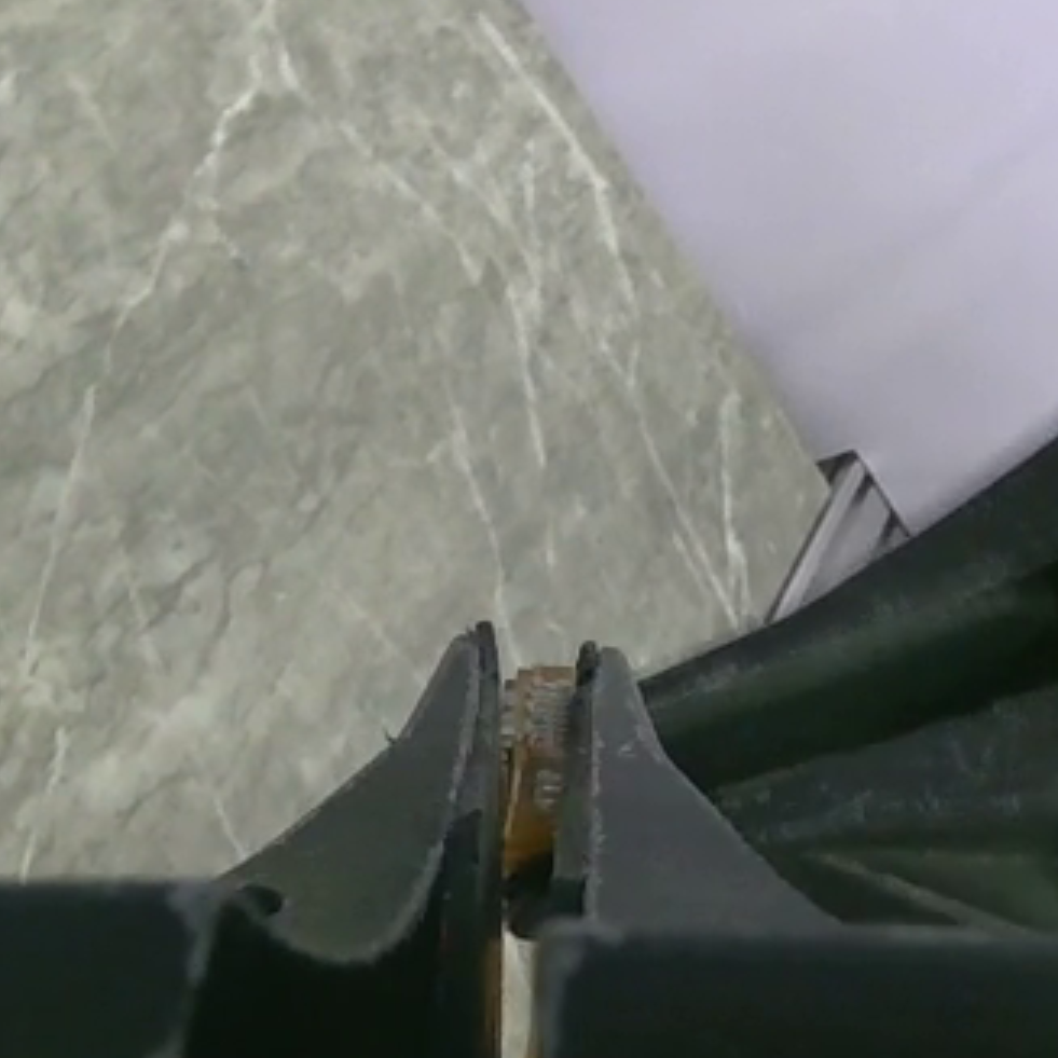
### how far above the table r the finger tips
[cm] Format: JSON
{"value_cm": 24.0}

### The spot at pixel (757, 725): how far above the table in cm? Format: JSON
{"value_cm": 25.1}

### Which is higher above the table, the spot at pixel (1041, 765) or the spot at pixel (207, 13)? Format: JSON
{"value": "spot at pixel (1041, 765)"}

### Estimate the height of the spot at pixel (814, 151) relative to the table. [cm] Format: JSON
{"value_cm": 7.6}

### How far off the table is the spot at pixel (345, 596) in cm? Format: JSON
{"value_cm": 0.0}

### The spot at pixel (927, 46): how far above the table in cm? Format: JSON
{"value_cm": 15.0}

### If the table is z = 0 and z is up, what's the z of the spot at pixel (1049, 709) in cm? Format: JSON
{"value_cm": 28.3}

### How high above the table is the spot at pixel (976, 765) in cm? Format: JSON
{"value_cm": 27.6}

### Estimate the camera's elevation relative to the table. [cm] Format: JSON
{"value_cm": 34.2}

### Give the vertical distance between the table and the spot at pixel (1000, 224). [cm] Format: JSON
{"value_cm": 13.9}

